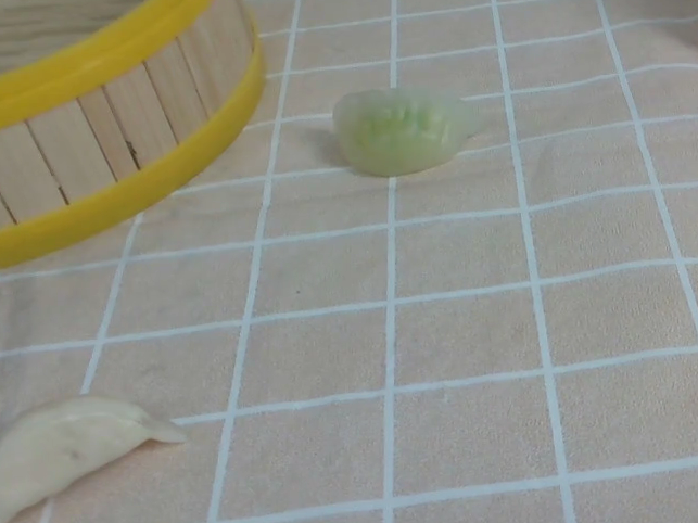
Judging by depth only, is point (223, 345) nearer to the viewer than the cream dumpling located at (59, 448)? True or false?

false

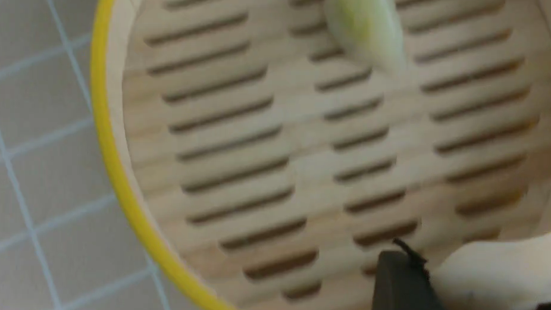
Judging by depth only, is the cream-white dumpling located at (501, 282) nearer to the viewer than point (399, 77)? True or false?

true

